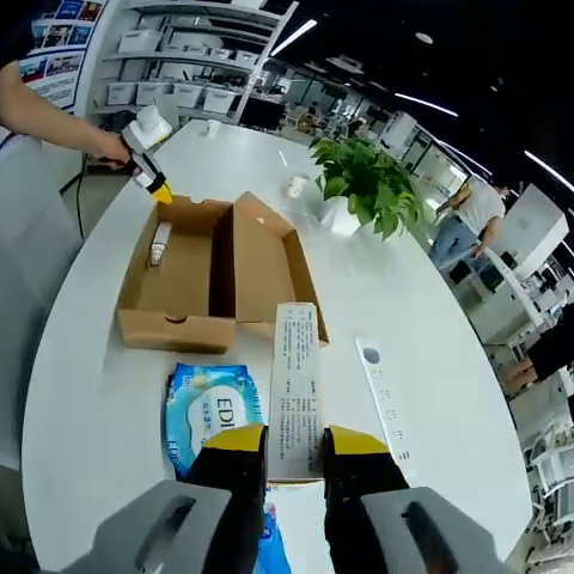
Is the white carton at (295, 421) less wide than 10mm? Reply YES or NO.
NO

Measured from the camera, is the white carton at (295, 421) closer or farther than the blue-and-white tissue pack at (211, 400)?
closer

